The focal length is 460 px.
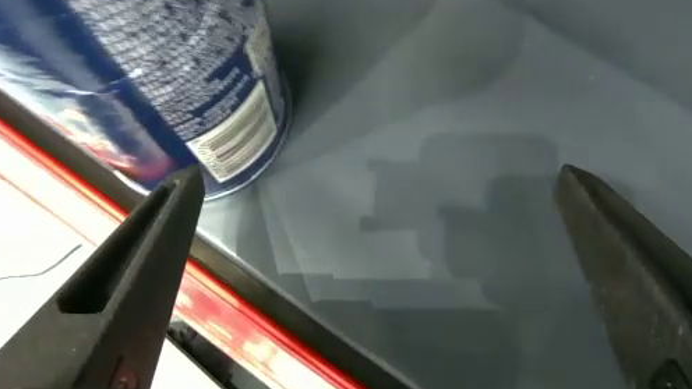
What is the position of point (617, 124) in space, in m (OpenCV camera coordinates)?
(0.100, -0.026, 0.167)

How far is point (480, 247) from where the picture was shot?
153mm

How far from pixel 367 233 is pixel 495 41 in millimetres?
90

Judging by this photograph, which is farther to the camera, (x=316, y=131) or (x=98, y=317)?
(x=316, y=131)

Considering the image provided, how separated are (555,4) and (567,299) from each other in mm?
114

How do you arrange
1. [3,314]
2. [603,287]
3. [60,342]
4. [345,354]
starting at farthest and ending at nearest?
[3,314] > [345,354] > [603,287] > [60,342]

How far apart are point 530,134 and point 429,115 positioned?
37mm

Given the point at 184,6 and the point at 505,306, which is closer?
the point at 184,6

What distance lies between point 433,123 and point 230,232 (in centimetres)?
8.1

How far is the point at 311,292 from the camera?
0.147m

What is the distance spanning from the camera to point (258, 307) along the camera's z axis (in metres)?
0.149

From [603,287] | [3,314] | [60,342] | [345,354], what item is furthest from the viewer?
[3,314]

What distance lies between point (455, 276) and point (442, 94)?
0.066m

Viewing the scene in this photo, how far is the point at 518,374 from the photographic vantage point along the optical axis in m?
0.142

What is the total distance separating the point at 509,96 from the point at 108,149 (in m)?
0.135

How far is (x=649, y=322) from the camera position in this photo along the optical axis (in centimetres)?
8.3

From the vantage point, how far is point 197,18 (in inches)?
3.45

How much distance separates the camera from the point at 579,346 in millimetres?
145

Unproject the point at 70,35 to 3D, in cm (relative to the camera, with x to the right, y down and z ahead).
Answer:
(-4.6, -2.7, 7.5)

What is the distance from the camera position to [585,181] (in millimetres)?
110

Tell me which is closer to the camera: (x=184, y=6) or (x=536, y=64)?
(x=184, y=6)

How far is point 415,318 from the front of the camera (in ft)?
0.478

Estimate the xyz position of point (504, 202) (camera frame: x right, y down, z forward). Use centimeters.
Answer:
(5.5, 0.3, 15.8)
